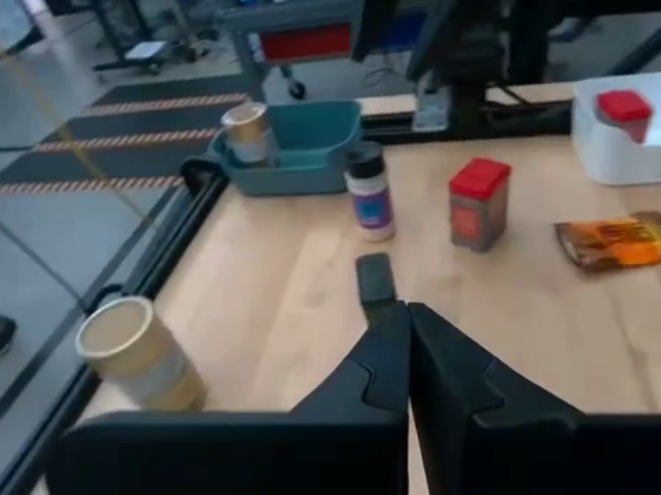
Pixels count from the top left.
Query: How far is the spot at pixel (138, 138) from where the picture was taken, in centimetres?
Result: 298.3 centimetres.
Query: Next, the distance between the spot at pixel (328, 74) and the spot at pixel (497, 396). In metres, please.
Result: 3.287 metres.
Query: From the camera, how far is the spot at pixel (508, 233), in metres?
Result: 0.492 metres.
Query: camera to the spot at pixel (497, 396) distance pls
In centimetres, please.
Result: 6.0 centimetres.
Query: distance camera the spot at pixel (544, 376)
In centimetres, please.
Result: 35.8 centimetres.
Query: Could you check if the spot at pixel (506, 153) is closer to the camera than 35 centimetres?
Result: No.
